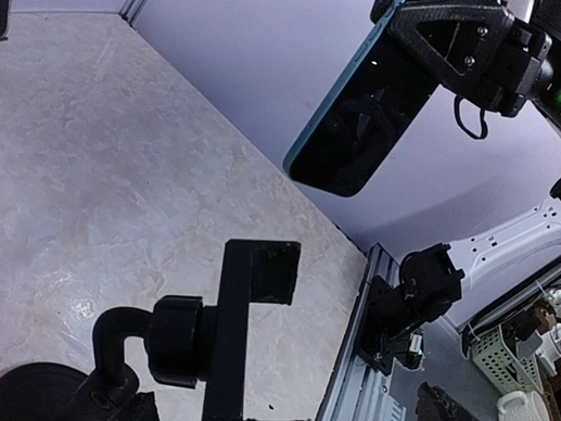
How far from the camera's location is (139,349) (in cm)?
29.5

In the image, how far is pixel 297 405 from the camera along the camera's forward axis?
362 millimetres

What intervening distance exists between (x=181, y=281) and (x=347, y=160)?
0.743 feet

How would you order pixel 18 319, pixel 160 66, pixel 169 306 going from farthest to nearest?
pixel 160 66 > pixel 18 319 > pixel 169 306

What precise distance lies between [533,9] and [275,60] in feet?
1.79

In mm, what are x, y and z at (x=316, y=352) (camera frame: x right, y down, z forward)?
(43, 169, 437)

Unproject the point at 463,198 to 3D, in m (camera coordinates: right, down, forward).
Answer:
(0.342, -0.025, 0.660)

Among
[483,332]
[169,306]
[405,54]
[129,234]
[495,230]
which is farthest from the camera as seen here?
[483,332]

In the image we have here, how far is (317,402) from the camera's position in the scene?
0.38m

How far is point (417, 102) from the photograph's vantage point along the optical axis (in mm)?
226

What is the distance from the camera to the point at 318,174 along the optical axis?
231mm

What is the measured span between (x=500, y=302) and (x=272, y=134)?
58.6 centimetres

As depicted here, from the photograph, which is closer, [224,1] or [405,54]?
[405,54]

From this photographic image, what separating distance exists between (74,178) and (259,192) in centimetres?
29.1

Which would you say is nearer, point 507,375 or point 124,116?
point 124,116

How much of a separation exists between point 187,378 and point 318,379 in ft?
1.17

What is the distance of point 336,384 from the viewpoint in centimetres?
41.9

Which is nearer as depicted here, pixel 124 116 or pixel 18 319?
pixel 18 319

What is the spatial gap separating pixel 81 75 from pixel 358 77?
1.464 ft

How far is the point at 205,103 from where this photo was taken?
0.67 m

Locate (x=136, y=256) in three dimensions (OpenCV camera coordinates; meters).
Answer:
(-0.142, 0.045, 0.357)

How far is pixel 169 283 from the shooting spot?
1.194ft

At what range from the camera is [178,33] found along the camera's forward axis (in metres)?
0.73
